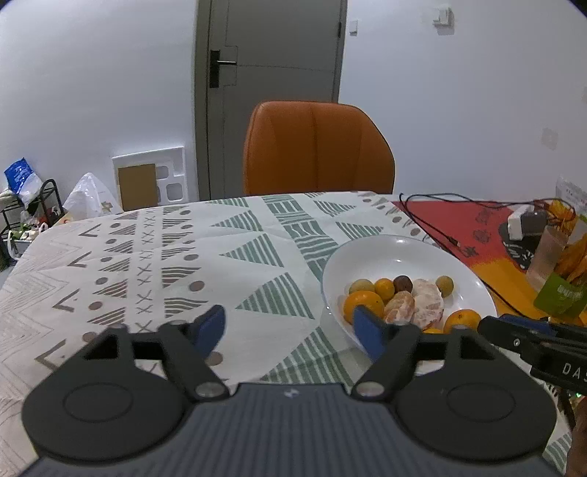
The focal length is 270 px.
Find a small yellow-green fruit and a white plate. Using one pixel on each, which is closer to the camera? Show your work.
Small yellow-green fruit: pixel (359, 285), depth ≈ 27.8 cm
White plate: pixel (376, 257), depth ≈ 32.8 cm
Comparison: 27.8 < 32.8
Answer: small yellow-green fruit
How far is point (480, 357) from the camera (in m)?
0.07
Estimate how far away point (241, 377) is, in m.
0.21
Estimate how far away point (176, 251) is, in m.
0.34
